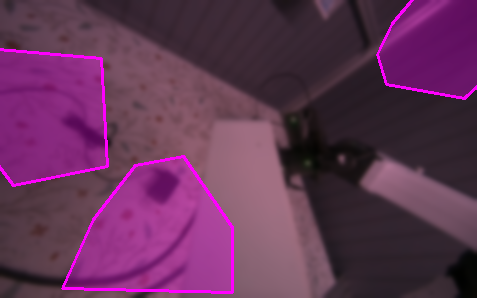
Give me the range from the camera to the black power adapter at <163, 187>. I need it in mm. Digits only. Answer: 305
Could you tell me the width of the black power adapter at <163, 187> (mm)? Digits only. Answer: 36
